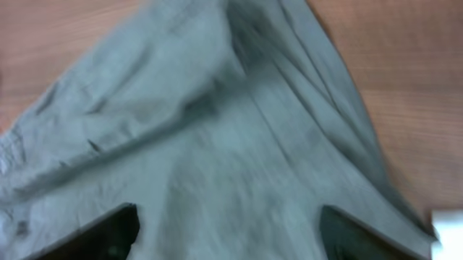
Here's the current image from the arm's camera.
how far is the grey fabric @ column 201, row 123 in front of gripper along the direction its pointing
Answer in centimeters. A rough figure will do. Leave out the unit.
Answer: 13
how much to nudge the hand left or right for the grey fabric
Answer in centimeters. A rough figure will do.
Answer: left by 3
